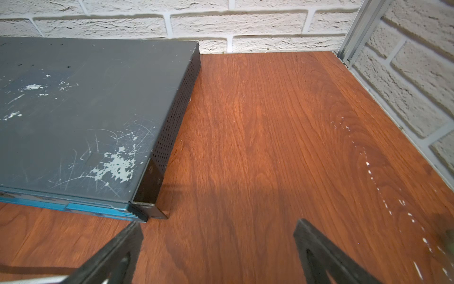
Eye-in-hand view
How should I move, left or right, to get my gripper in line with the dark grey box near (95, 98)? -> left
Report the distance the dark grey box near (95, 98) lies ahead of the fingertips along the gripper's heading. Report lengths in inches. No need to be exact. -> 6
